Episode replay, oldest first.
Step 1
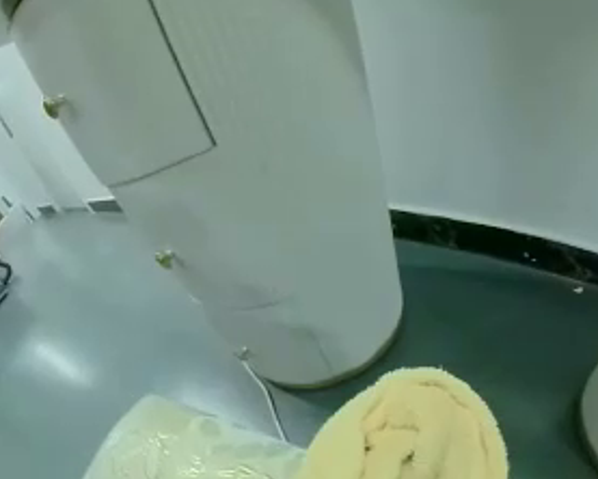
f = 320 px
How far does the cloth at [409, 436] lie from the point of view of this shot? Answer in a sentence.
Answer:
The cloth at [409, 436] appears at a camera distance of 7.9 cm.
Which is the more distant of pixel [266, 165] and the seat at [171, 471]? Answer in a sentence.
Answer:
As for pixel [266, 165] and the seat at [171, 471], the farther away is pixel [266, 165].
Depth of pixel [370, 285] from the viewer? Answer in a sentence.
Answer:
The estimated depth of pixel [370, 285] from the camera is 52.7 cm.
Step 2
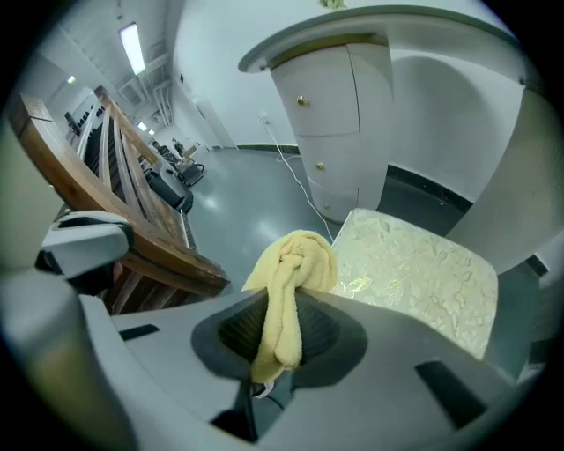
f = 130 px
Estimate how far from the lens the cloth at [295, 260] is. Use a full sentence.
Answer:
The camera's distance to the cloth at [295, 260] comes out to 10.0 cm.
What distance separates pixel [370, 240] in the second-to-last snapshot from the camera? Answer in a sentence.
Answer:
The depth of pixel [370, 240] in the second-to-last snapshot is 49.9 cm.
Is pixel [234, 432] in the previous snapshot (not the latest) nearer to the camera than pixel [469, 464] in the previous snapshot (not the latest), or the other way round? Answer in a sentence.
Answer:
For pixel [469, 464] in the previous snapshot (not the latest) versus pixel [234, 432] in the previous snapshot (not the latest), closer to the camera is pixel [469, 464] in the previous snapshot (not the latest).
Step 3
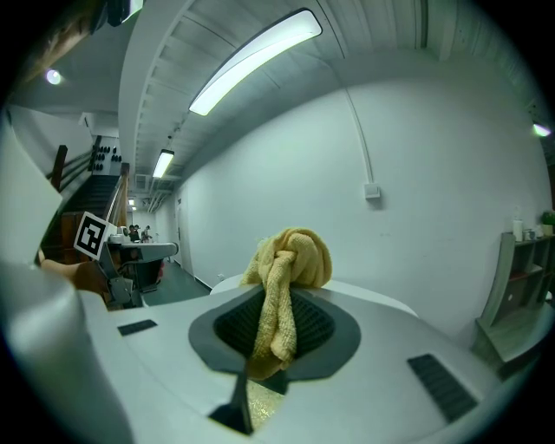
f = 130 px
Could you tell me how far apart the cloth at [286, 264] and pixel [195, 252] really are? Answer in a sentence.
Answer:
Measured point to point, the cloth at [286, 264] and pixel [195, 252] are 283.2 cm apart.
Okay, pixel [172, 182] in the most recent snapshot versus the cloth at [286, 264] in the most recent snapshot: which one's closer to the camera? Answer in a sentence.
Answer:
Looking at pixel [172, 182] in the most recent snapshot and the cloth at [286, 264] in the most recent snapshot, what sits nearer the lens is the cloth at [286, 264] in the most recent snapshot.
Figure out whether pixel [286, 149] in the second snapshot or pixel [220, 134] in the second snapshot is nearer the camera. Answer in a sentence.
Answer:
Comparing how far pixel [220, 134] in the second snapshot and pixel [286, 149] in the second snapshot are from the camera, the nearer is pixel [286, 149] in the second snapshot.
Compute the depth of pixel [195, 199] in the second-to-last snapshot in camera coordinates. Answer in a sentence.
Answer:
In camera coordinates, pixel [195, 199] in the second-to-last snapshot has a depth of 167.2 cm.
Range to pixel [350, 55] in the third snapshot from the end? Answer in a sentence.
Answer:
The distance between the lens and pixel [350, 55] in the third snapshot from the end is 39.8 cm.
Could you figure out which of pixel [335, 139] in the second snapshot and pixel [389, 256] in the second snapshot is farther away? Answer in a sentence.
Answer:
Between pixel [335, 139] in the second snapshot and pixel [389, 256] in the second snapshot, the greater distance from the camera belongs to pixel [335, 139] in the second snapshot.
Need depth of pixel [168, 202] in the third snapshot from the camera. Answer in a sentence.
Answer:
In camera coordinates, pixel [168, 202] in the third snapshot has a depth of 358.4 cm.
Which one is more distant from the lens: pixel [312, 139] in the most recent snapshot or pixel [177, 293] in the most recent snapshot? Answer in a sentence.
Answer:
Between pixel [312, 139] in the most recent snapshot and pixel [177, 293] in the most recent snapshot, the more distant from the lens is pixel [177, 293] in the most recent snapshot.
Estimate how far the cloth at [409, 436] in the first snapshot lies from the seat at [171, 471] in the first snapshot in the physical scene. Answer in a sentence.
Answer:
The real-world distance between the seat at [171, 471] in the first snapshot and the cloth at [409, 436] in the first snapshot is approximately 12.0 cm.
